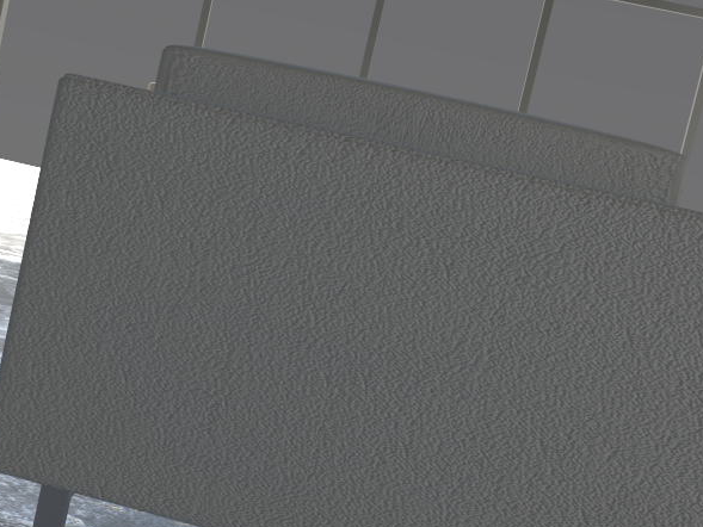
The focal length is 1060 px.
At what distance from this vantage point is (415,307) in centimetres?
109

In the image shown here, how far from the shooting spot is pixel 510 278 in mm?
1080

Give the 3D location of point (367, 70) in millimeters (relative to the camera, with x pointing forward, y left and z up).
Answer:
(6336, -93, 1156)

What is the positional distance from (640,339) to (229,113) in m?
0.47

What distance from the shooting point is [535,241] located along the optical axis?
1.08 meters

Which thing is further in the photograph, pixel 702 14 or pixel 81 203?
pixel 702 14

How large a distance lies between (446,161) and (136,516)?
2.47 ft

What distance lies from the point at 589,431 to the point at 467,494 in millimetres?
137

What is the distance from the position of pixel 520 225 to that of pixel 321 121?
0.78 ft

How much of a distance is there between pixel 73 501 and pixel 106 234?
573 millimetres

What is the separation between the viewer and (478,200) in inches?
42.2

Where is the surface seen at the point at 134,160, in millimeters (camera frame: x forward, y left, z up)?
(1081, 225, 107)

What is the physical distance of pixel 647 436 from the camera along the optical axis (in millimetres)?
1092

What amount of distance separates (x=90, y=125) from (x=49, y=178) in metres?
0.07

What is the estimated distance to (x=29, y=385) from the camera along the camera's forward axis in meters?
1.11

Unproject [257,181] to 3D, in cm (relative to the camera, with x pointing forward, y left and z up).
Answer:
(108, 10, 8)

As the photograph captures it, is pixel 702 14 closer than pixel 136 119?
No

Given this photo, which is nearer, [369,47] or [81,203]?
[81,203]

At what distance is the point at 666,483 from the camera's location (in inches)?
43.1

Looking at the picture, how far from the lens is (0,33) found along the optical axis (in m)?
6.39

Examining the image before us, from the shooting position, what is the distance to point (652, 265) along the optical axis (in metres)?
1.07
